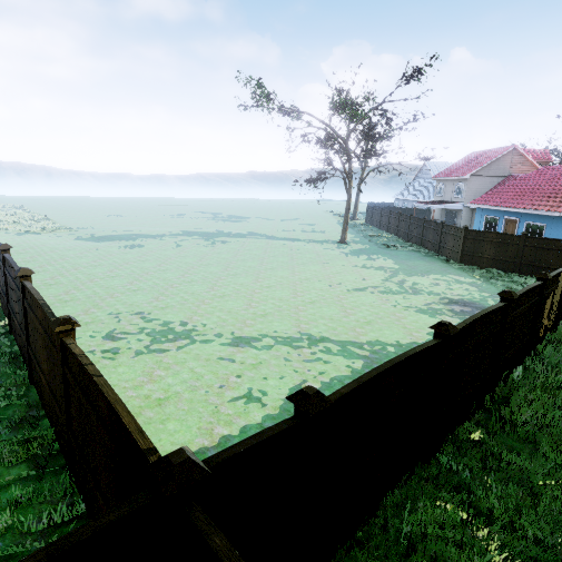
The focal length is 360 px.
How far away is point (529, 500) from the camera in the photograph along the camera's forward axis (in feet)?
18.4

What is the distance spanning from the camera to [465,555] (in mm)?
4667

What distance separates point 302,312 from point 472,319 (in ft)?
23.9

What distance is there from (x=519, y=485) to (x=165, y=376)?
6804 mm

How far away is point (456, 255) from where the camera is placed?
2398cm

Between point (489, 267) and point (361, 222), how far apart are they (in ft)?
97.1

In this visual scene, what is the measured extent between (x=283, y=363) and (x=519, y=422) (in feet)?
16.5

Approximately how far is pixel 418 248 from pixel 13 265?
28.0 metres

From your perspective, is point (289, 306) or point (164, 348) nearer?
point (164, 348)

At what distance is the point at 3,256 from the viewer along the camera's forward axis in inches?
359

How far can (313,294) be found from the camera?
50.6 feet

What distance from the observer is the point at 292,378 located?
8.67 m

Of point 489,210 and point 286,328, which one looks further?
point 489,210

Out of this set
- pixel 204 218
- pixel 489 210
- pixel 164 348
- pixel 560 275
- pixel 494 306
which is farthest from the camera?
pixel 204 218

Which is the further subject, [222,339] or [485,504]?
[222,339]

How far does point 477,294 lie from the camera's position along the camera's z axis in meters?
17.2

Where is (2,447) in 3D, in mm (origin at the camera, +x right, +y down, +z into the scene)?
(-4575, 2734, 5715)

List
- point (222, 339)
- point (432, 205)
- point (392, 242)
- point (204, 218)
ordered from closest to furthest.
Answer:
point (222, 339), point (392, 242), point (432, 205), point (204, 218)

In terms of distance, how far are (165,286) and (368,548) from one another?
40.5 ft

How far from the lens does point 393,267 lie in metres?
21.8

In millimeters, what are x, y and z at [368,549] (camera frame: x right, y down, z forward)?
(1079, 3336, 4762)

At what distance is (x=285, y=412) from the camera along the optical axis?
7.40m

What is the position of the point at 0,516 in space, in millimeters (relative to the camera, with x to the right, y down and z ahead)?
(-3570, 2990, 4474)
